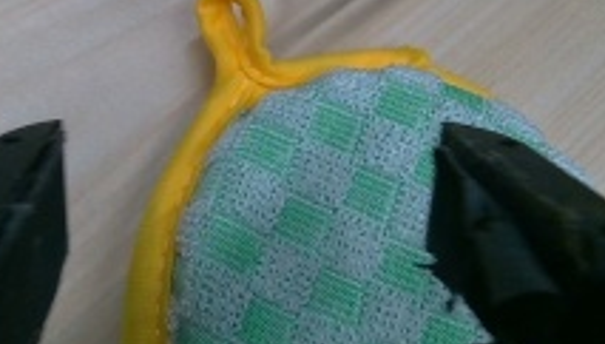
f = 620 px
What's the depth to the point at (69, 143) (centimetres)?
14.5 cm.
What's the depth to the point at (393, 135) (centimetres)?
13.9 cm.
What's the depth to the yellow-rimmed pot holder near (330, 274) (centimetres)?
12.6 cm.
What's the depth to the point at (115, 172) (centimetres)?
14.6 cm.
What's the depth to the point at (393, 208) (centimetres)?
13.4 cm.
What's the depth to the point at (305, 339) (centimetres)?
12.0 cm.
